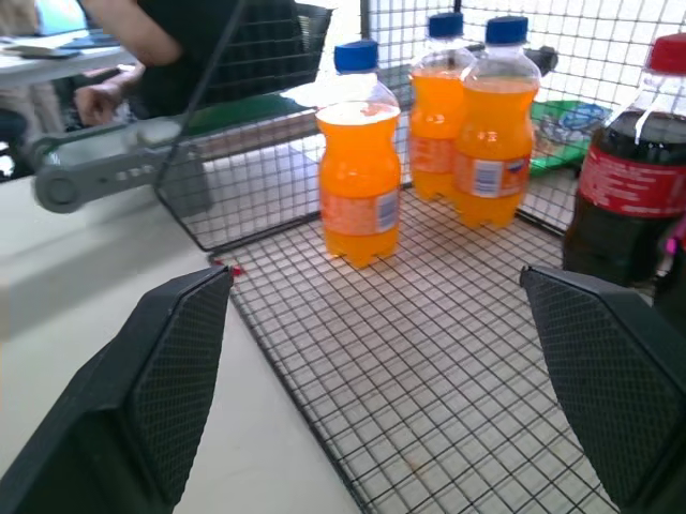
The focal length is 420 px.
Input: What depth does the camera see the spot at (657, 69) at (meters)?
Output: Approximately 0.225 meters.
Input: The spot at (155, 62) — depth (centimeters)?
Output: Maybe 80.6 centimeters.
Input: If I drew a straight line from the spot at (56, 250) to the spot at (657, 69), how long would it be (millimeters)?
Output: Straight line: 487 millimeters.
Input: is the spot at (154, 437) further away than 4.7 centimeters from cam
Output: Yep
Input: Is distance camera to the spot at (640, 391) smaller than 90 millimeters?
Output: Yep
